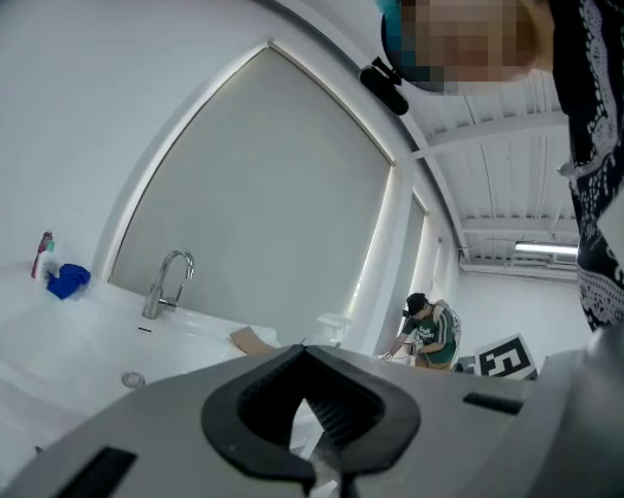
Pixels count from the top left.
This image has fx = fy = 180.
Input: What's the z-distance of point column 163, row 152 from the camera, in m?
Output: Around 0.616 meters.
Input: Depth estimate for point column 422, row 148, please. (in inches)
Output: Around 63.0 inches.
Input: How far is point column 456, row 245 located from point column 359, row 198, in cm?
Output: Around 293.8 centimeters.
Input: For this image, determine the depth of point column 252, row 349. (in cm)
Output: Around 57.4 centimeters.
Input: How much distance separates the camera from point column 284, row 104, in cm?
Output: Around 100.0 centimeters.
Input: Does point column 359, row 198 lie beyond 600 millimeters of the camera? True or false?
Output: True.
